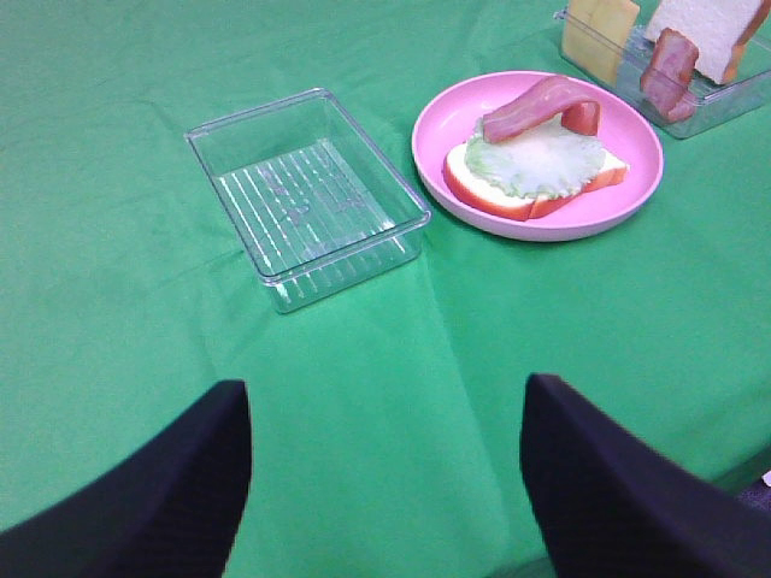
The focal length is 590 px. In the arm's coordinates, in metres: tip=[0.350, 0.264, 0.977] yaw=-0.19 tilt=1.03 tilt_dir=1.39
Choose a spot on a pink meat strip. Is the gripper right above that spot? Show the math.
Pink meat strip: pixel (552, 95)
Where the gripper would land: below the image
Gap right in the image ≈ 0.145 m
Gap up in the image ≈ 0.376 m
Image right, in the arm's axes = (cos(yaw), sin(yaw)) = (cos(-0.19), sin(-0.19)) = (0.982, -0.189)
Image up, in the arm's axes = (-sin(yaw), cos(yaw)) = (0.189, 0.982)
Move = gap right × image right + gap up × image up = 0.145 × (0.982, -0.189) + 0.376 × (0.189, 0.982) = (0.213, 0.342) m
Target = tip + move = (0.350, 0.264) + (0.213, 0.342) = (0.563, 0.606) m
Length of the move = √(0.213² + 0.342²) = 0.403 m
Lined up (within 0.02 m)? 0.403 ≥ 0.02, so no
